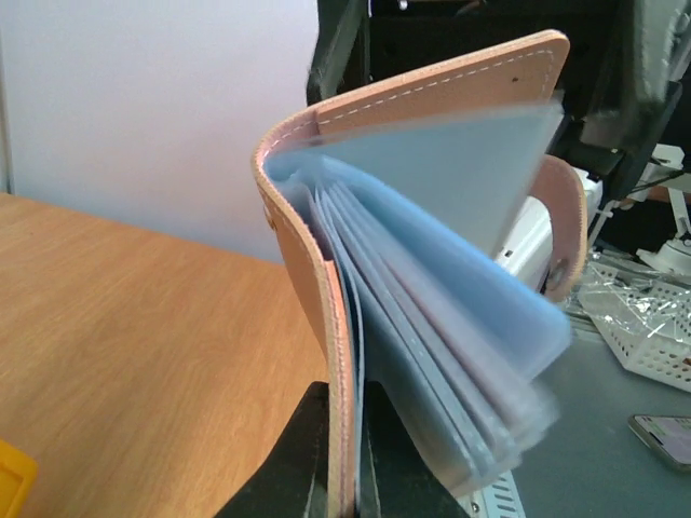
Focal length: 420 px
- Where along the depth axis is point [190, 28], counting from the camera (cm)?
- 63.3 cm
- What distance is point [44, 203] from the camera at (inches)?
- 29.1 in
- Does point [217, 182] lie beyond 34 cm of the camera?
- yep
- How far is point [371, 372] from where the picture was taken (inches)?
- 3.8 in
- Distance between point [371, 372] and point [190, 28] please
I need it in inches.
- 27.3 in
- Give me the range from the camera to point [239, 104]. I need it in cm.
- 67.1 cm
